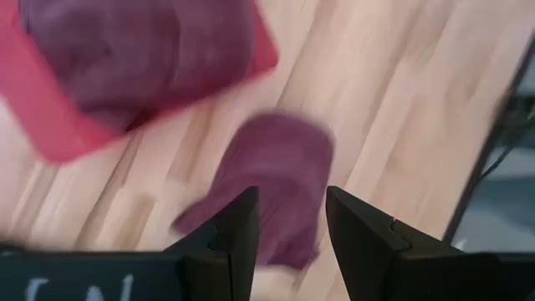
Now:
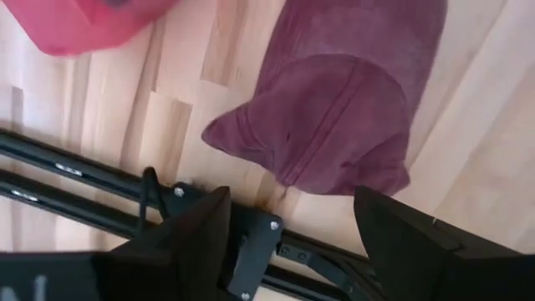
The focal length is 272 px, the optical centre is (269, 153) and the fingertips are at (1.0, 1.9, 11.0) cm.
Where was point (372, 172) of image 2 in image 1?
[295, 249]
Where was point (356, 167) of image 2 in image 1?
[286, 246]
